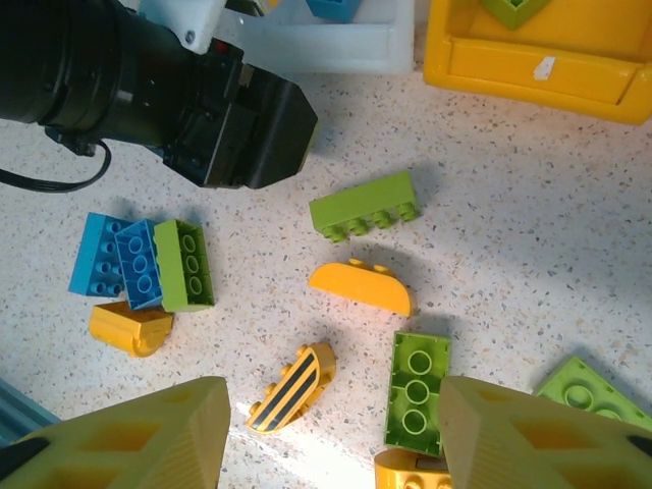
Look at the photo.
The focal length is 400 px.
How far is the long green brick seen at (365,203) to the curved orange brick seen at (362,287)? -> 0.05 metres or so.
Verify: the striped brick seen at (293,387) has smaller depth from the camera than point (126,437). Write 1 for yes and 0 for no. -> 0
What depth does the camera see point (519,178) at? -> 0.24 metres.
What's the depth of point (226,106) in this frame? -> Estimated at 0.18 metres.
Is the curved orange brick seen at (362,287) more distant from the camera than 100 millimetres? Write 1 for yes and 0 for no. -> 1
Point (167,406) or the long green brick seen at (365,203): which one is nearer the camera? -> Point (167,406) is in front.
